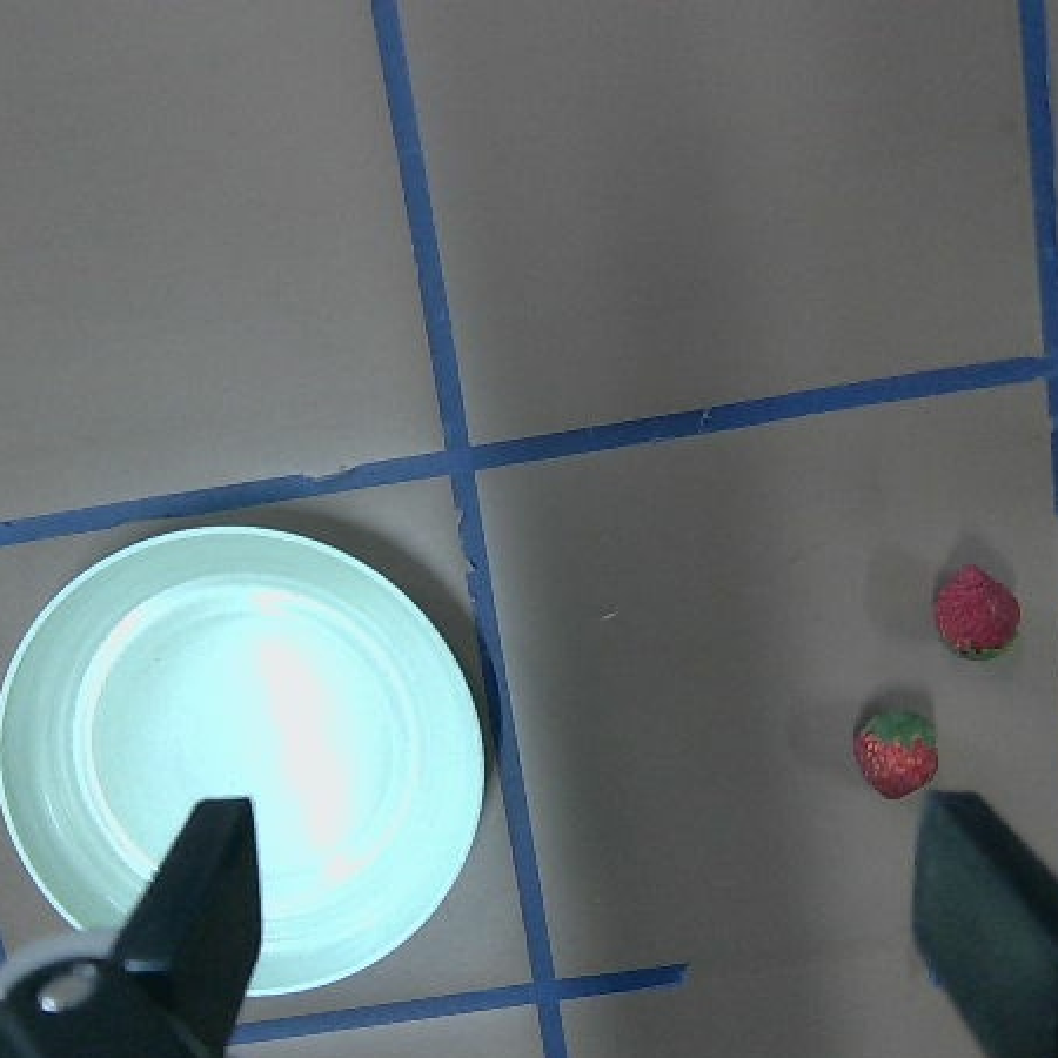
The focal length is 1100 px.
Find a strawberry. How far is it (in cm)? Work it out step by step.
Position in the image: (892, 746)
Edge pixels: (879, 714), (917, 789)
Span in the image = √((917 − 879)² + (789 − 714)²) = 84 px
True span ≈ 3.2 cm
Depth = focal length × true span ÷ span in the image = 1100 × 3.2 ÷ 84 = 41.9 cm
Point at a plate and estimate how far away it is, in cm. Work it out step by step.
Position in the image: (229, 659)
Edge pixels: (13, 662), (471, 840)
Span in the image = √((471 − 13)² + (840 − 662)²) = 491 px
True span ≈ 19.7 cm
Depth = focal length × true span ÷ span in the image = 1100 × 19.7 ÷ 491 = 44.1 cm
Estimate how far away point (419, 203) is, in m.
0.425
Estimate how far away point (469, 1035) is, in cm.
49.0
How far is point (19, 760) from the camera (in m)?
0.450
